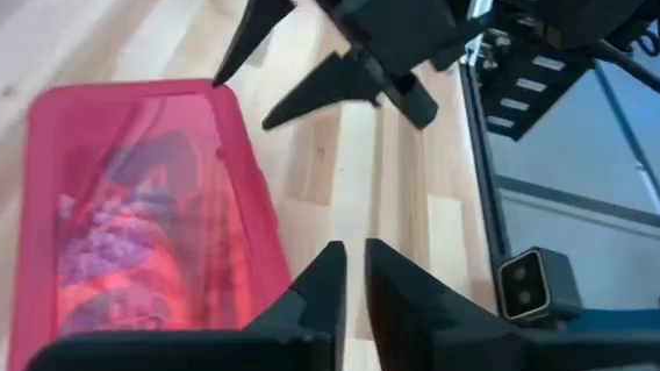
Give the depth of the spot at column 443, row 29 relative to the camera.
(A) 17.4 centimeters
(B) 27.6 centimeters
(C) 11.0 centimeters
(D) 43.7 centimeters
A
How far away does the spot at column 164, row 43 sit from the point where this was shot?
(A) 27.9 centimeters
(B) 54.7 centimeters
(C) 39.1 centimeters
C
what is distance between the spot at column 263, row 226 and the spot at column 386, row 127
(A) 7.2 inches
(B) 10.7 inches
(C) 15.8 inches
A
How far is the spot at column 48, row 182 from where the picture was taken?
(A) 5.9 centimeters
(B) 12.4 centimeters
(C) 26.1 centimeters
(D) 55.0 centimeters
C
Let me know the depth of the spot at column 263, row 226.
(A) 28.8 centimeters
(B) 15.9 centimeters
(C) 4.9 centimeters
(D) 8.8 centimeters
A
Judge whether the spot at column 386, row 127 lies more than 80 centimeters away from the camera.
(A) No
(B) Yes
A
